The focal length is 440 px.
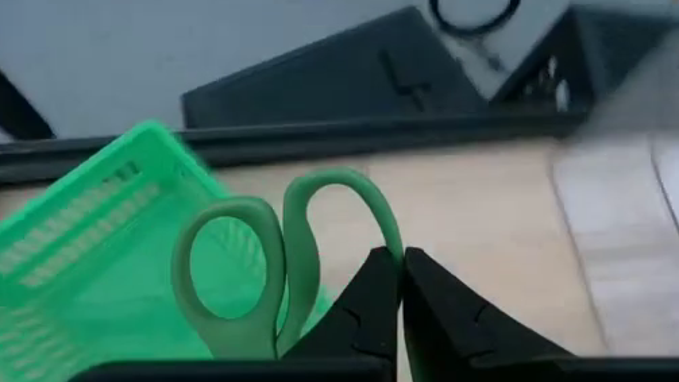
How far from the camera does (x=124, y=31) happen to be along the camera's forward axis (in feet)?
3.553

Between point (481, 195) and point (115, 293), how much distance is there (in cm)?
21.7

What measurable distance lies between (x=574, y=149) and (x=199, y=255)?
0.255 m

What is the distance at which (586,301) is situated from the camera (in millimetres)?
265

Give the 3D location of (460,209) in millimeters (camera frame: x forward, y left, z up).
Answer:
(271, -76, -12)

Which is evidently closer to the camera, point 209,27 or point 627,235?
point 627,235

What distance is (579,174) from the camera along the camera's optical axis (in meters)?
0.293

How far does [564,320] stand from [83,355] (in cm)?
26.0

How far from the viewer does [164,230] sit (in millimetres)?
236

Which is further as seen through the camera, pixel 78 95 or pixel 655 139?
pixel 78 95

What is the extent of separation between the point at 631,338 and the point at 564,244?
2.64 inches

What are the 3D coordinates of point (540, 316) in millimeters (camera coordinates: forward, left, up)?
(257, -120, -75)

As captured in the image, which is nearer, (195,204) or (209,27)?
(195,204)

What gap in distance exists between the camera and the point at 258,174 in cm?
25.6

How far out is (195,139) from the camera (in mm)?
239

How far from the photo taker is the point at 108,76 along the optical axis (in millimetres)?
1034

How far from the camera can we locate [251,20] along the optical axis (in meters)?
1.153

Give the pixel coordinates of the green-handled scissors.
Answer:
(270,271)
